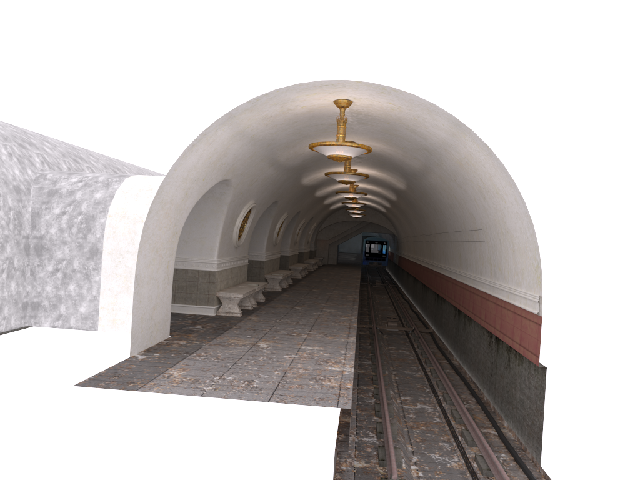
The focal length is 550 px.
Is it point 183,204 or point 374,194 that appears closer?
point 183,204

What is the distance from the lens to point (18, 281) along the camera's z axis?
9333mm

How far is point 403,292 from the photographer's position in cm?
3153

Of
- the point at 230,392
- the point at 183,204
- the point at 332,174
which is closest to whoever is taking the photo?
the point at 230,392

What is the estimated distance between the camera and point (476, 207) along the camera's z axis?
1031cm

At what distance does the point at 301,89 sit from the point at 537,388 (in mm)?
5346

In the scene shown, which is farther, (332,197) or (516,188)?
(332,197)

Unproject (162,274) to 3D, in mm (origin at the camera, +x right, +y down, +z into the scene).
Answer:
(-2522, 546, 8891)

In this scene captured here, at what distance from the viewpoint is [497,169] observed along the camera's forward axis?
779cm

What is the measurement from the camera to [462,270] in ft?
43.5

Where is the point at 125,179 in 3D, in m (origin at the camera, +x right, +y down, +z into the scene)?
(-3.61, -1.12, 10.27)

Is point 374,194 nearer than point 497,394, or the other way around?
point 497,394

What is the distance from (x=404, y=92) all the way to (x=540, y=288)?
3.22 metres

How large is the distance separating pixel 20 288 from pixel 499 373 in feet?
27.5

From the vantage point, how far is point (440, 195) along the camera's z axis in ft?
43.2

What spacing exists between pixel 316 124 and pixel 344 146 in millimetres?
2132

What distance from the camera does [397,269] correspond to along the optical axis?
38598mm

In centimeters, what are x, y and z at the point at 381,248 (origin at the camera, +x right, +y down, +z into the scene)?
(533, 73, 4798)

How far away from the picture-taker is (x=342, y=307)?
14.9 meters

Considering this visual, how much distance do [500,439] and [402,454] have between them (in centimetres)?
175

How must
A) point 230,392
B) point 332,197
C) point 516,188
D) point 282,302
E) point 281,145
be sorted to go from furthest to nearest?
point 332,197
point 282,302
point 281,145
point 516,188
point 230,392

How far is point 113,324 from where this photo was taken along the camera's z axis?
9.53m

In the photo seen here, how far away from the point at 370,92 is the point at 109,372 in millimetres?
5209
